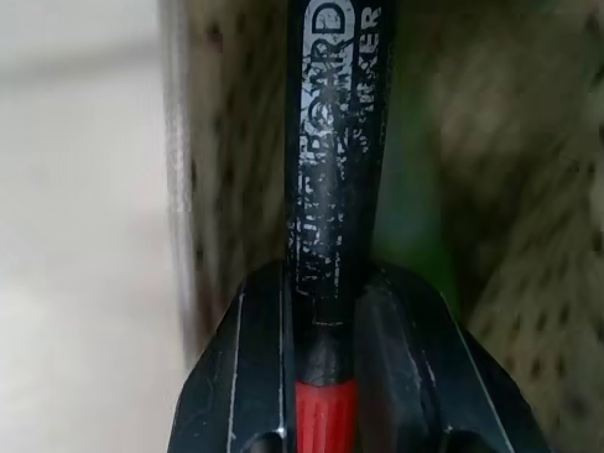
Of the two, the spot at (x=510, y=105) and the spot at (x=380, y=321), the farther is the spot at (x=510, y=105).
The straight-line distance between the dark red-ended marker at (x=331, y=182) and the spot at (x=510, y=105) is 8.2 cm.
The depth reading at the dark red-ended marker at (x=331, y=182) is 8.0 cm.
